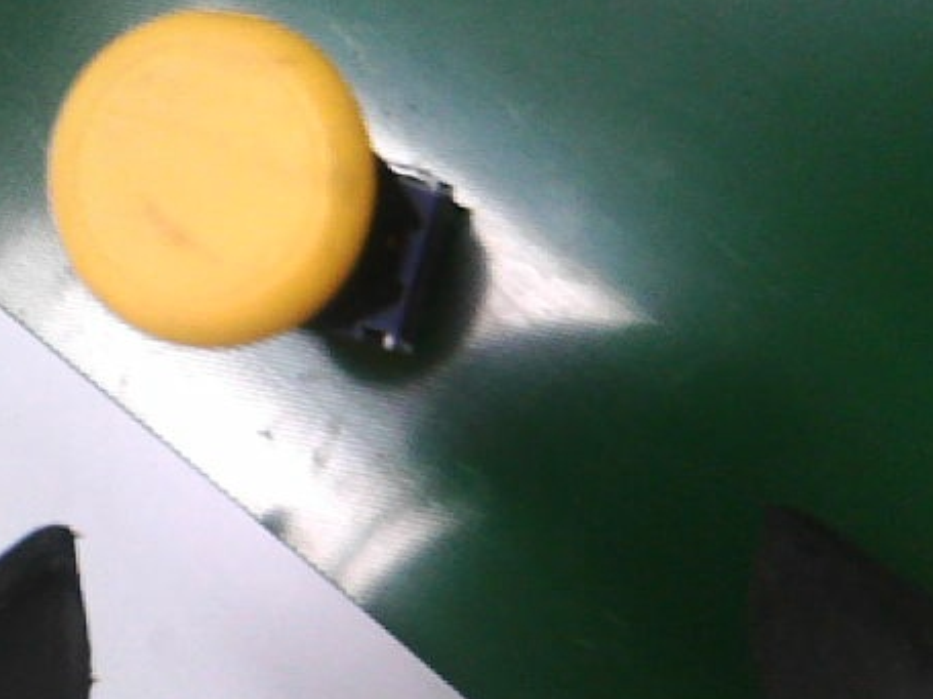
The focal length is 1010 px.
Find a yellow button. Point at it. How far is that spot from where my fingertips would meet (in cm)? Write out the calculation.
Where the fingertips would meet: pixel (439, 597), depth ≈ 11.7 cm
Yellow button: pixel (212, 165), depth ≈ 10.8 cm
Forward = object depth - fingertip depth = 10.8 - 11.7 = -0.9 cm
Right of the fingertips ≈ -2.5 cm
Down from the fingertips ≈ -4.9 cm
Distance = √(forward² + right² + down²) = √((-0.9)² + (-2.5)² + (-4.9)²) = 5.6 cm
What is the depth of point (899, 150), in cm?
17.1
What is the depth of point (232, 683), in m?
0.26
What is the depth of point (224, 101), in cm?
10.8
